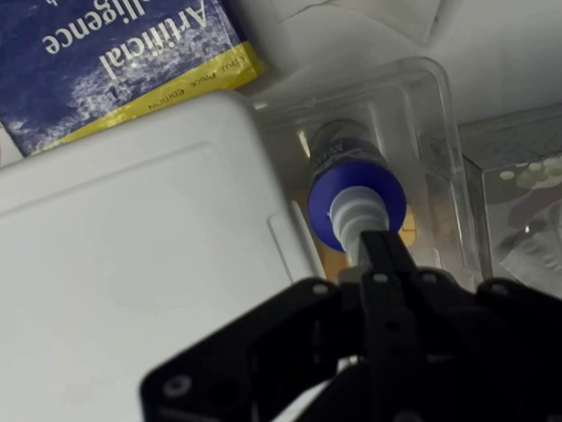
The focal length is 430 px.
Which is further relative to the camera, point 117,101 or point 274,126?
point 274,126

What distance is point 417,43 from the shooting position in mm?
323

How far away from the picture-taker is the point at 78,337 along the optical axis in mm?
265

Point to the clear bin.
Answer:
(451,146)

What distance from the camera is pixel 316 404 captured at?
84mm

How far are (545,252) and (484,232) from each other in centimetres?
3.2

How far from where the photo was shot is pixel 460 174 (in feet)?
0.815

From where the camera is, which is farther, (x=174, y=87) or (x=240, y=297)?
(x=174, y=87)

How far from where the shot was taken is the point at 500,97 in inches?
13.28

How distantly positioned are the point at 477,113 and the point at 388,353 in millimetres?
308

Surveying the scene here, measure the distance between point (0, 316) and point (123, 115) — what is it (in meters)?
0.146

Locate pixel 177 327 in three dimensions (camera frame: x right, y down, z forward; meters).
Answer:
(-0.062, 0.070, 0.260)

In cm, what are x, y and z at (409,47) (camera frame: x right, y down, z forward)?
(9.9, -12.5, 32.6)

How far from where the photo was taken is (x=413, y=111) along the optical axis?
0.307m

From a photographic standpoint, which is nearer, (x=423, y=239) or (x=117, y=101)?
(x=117, y=101)

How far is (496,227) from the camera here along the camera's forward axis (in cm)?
23.6

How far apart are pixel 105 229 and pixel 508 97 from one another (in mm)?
312

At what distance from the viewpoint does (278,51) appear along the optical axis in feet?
1.077
